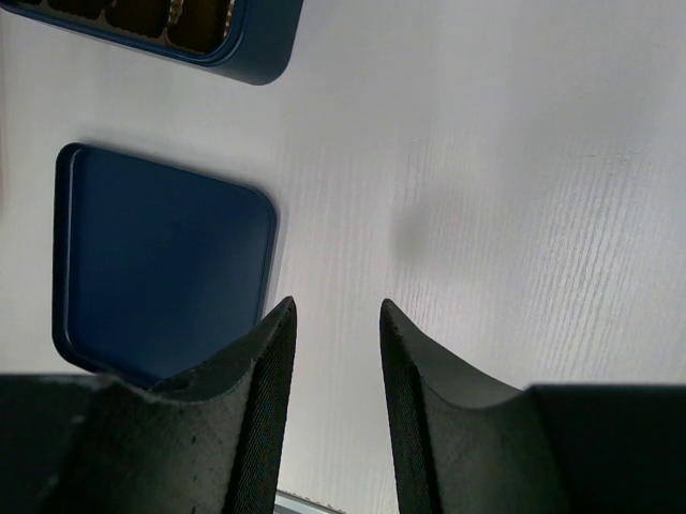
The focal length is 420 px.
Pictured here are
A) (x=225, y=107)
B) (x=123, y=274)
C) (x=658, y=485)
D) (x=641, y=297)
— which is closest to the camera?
(x=658, y=485)

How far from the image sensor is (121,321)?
33.8 centimetres

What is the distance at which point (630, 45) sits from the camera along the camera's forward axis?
0.20 metres

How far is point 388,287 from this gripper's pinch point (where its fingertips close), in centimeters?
11.7

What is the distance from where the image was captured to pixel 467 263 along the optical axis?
24.4cm

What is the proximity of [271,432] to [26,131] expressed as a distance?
363 millimetres

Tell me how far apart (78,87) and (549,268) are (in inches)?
13.57

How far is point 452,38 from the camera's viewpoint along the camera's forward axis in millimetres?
224

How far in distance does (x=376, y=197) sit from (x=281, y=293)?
0.307 feet

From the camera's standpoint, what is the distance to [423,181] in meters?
0.24

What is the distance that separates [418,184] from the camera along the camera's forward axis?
9.63 inches

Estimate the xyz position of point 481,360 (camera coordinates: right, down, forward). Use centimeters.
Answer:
(8.3, 6.3, 25.3)

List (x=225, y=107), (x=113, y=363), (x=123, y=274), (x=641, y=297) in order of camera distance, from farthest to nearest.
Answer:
(x=113, y=363) → (x=123, y=274) → (x=225, y=107) → (x=641, y=297)

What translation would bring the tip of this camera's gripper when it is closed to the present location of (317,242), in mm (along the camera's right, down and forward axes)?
(-14, -27, 122)

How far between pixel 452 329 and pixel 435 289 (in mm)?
27

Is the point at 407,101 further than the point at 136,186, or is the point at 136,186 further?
the point at 136,186

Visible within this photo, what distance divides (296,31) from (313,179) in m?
0.09

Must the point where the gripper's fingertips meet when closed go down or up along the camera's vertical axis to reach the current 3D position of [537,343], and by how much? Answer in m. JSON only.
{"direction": "down", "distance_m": 0.032}

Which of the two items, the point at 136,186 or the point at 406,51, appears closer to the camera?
the point at 406,51

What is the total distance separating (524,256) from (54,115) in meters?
0.35

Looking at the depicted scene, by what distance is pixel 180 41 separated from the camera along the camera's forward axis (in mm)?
228

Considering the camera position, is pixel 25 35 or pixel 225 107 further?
pixel 25 35

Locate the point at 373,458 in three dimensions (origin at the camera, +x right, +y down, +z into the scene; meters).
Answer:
(0.020, 0.141, 0.291)

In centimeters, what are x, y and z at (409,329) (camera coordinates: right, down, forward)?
(1.7, 1.9, 11.1)

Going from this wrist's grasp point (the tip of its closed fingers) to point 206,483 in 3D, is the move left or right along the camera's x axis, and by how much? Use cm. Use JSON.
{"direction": "left", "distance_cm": 1.6}

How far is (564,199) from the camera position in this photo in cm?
22.2

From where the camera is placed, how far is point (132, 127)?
299mm
